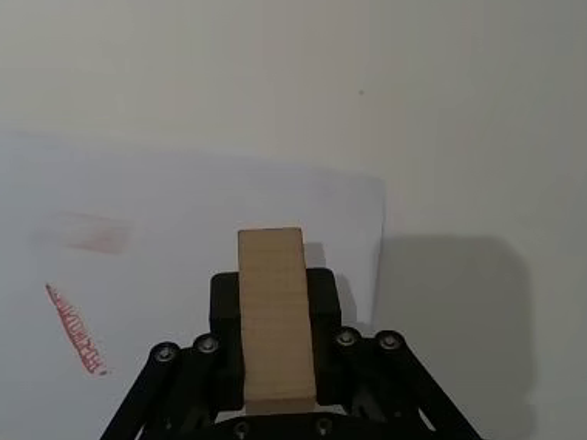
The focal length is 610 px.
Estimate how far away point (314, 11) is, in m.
0.258
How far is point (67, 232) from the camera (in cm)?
23.7
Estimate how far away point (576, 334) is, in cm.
21.0
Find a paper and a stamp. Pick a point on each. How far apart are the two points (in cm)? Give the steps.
Paper: at (8, 272), depth ≈ 23.4 cm
Stamp: at (81, 340), depth ≈ 22.3 cm
Difference in the image plane ≈ 3.9 cm
Depth difference = 23.4 - 22.3 = 1.1 cm
Straight-line distance = √(difference in the image plane² + depth difference²) = √(3.9² + 1.1²) = 4.1 cm
